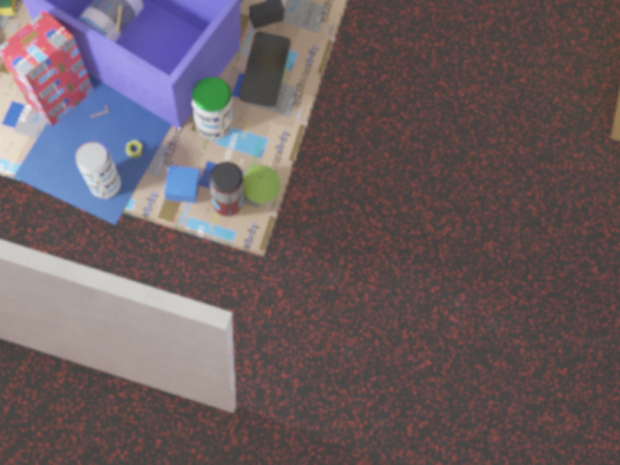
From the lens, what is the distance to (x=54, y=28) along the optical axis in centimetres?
123.6

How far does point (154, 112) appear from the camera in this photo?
1.41m

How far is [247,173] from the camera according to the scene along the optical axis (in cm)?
135.0

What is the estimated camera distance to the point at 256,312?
7.233 ft

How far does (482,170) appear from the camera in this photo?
238.7cm

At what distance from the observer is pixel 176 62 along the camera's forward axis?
1.45 metres

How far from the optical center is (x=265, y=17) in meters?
1.46

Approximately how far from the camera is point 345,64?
245.1 centimetres
